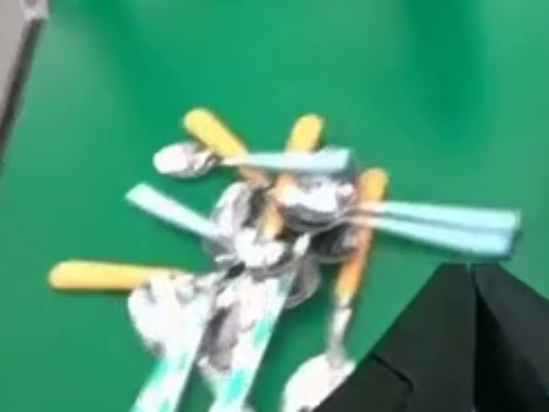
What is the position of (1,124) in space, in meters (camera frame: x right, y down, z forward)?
(-0.217, -0.067, 0.632)

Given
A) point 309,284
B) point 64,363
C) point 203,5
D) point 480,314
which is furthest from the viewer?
point 203,5

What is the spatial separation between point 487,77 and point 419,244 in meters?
0.145

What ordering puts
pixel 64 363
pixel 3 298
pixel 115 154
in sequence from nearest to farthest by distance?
pixel 64 363
pixel 3 298
pixel 115 154

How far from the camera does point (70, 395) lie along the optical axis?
0.482m

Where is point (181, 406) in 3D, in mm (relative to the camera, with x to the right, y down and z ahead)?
(-53, 119, 456)

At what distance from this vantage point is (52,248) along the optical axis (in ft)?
1.795

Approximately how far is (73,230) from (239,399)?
0.192 metres

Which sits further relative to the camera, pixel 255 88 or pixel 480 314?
pixel 255 88

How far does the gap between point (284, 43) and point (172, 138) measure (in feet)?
0.387

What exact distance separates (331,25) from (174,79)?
13.4cm

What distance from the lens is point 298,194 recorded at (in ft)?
1.584

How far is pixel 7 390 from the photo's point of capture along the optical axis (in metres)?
0.497

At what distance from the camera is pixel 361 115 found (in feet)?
1.745

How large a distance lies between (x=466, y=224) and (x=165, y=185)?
0.222 metres

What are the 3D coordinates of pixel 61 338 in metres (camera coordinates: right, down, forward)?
(-0.134, 0.085, 0.506)

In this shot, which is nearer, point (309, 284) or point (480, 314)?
point (480, 314)

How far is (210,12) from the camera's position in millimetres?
635

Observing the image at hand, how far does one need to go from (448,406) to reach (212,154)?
1.602ft

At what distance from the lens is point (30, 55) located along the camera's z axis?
2.190ft

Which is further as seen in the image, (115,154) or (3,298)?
(115,154)

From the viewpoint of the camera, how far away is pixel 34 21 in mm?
692

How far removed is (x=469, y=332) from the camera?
0.258 ft
